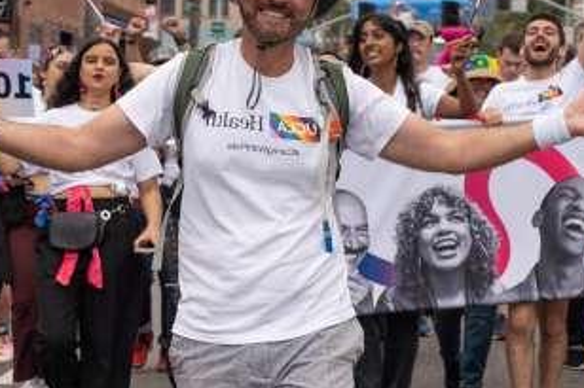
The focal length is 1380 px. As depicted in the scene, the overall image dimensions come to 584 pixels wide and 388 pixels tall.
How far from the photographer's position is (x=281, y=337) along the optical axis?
12.0ft

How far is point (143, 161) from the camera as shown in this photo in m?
6.58

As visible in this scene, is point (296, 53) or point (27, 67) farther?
point (27, 67)

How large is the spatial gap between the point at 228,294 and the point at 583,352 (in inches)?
216

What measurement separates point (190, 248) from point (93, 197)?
277 centimetres

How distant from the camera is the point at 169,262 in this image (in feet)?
24.6

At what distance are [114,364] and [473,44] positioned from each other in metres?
2.62

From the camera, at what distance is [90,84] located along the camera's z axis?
6.51m

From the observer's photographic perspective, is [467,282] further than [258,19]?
Yes

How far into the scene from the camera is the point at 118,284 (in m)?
6.48

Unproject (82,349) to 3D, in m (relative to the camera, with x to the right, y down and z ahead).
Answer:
(-0.97, 0.72, 6.51)

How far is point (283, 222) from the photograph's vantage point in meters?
3.71

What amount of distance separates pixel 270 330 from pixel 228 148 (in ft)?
1.63

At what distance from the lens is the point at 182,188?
392 cm

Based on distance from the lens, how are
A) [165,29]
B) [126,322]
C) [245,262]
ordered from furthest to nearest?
1. [165,29]
2. [126,322]
3. [245,262]

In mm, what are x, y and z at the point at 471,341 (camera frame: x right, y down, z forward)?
(958, 792, 7363)

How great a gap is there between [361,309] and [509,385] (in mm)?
1799

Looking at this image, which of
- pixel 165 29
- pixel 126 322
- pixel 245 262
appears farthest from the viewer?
pixel 165 29

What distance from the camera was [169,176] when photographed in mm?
8475

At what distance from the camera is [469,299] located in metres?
6.95

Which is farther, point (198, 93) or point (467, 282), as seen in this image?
point (467, 282)

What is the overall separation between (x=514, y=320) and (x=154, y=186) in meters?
1.84

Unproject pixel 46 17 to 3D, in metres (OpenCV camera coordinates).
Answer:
(-7.67, -5.53, 43.62)
